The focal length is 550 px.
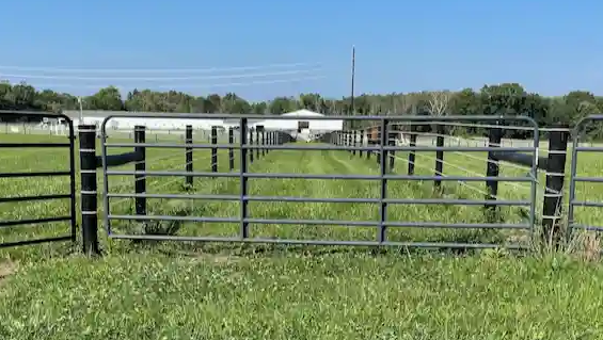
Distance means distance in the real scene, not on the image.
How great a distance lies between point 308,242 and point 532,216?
2354mm

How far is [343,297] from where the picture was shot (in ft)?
14.2

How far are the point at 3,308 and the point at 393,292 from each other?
9.68 ft

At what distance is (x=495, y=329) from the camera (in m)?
3.72

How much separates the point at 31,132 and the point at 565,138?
2655 inches

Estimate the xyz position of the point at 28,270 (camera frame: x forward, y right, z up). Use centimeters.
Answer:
(508, -252, -93)

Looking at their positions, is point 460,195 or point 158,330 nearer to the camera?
point 158,330

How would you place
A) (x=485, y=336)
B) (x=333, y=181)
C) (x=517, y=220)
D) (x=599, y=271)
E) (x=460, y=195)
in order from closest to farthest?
(x=485, y=336), (x=599, y=271), (x=517, y=220), (x=460, y=195), (x=333, y=181)

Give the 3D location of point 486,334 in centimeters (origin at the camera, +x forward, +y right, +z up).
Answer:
(365, 123, -110)

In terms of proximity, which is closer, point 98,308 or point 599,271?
point 98,308

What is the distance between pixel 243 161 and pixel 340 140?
87.8 ft

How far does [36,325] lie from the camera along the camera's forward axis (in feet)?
12.1

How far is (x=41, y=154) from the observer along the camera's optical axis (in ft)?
87.8

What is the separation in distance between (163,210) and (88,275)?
329 cm

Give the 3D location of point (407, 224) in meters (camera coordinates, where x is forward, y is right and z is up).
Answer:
(5.60, 1.08, -0.56)

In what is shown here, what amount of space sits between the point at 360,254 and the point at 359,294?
136cm

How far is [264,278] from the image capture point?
4.83 metres

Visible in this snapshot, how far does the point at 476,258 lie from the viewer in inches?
214

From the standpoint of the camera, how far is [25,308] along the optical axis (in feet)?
13.3

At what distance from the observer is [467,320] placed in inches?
152

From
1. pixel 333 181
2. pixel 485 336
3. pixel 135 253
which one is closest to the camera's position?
pixel 485 336

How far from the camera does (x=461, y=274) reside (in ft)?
16.0
